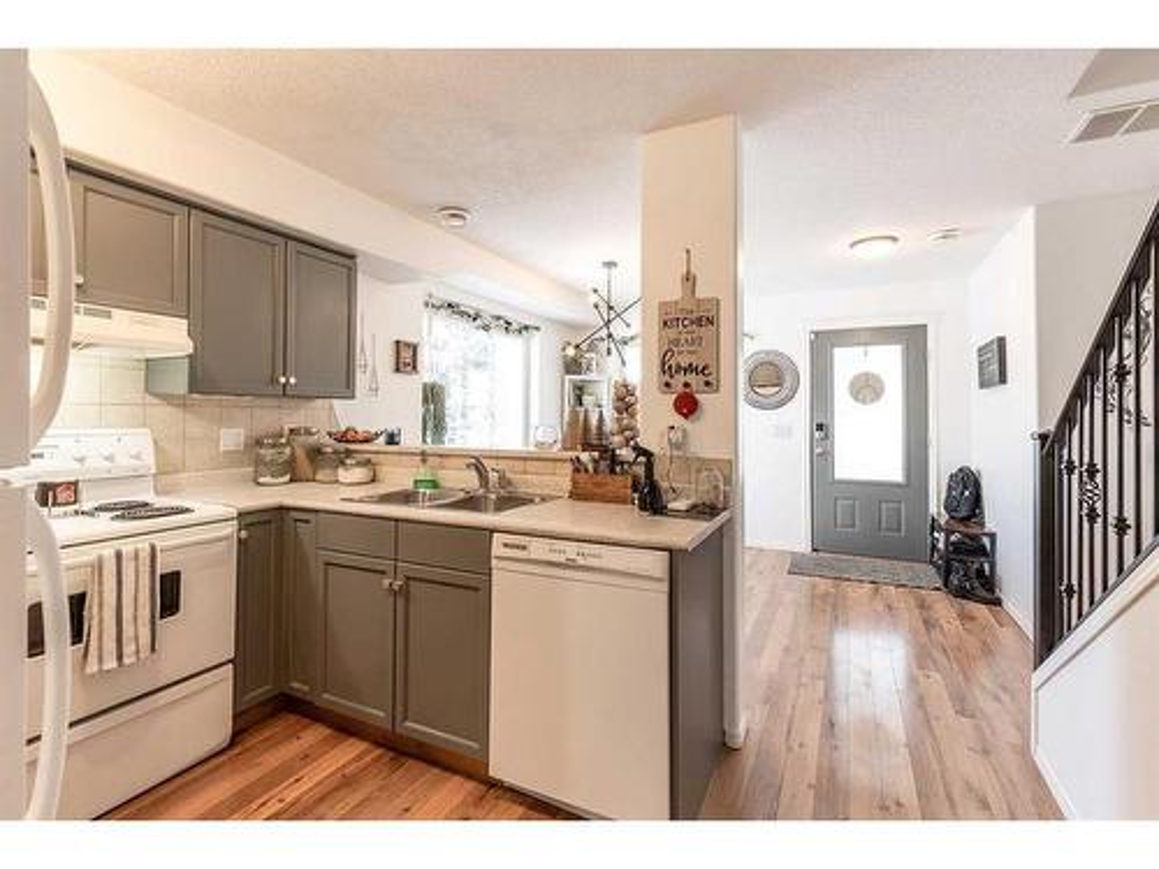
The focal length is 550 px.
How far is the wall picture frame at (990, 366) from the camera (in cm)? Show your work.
Edges: (991, 338), (994, 388)
True span ≈ 34.1 cm
Span in pixels = sqrt((994 - 991)^2 + (388 - 338)^2) = 50 px
Distance from the camera = focal length * true span / span in pixels = 550 * 34.1 / 50 = 375.1 cm
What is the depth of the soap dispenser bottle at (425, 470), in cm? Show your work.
Edges: (421, 450), (434, 490)
True span ≈ 20.8 cm
Span in pixels = sqrt((434 - 421)^2 + (490 - 450)^2) = 42 px
Distance from the camera = focal length * true span / span in pixels = 550 * 20.8 / 42 = 272.4 cm
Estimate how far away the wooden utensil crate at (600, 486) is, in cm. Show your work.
Edges: (569, 485), (632, 490)
True span ≈ 25.6 cm
Span in pixels = sqrt((632 - 569)^2 + (490 - 485)^2) = 63 px
Distance from the camera = focal length * true span / span in pixels = 550 * 25.6 / 63 = 223.5 cm
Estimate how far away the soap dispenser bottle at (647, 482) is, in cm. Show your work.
Edges: (636, 440), (654, 514)
True span ≈ 27.4 cm
Span in pixels = sqrt((654 - 636)^2 + (514 - 440)^2) = 76 px
Distance from the camera = focal length * true span / span in pixels = 550 * 27.4 / 76 = 198.3 cm
